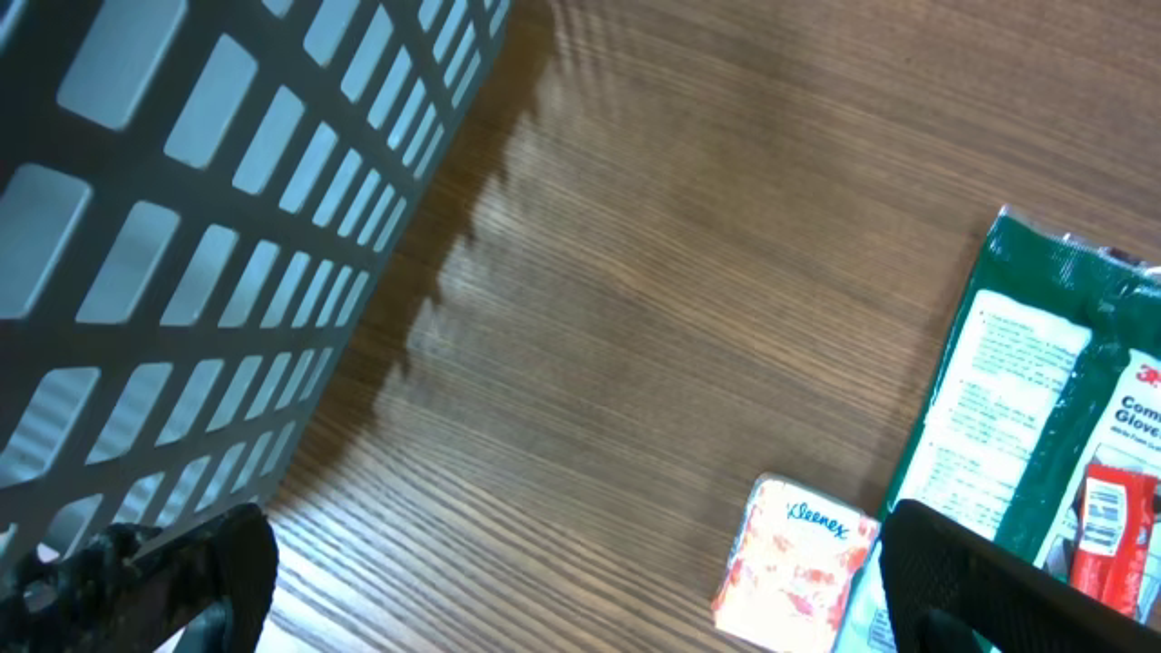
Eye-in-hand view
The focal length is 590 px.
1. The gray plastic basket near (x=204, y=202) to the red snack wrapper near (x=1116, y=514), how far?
379 mm
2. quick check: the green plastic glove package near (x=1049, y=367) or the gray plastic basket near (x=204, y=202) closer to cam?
the gray plastic basket
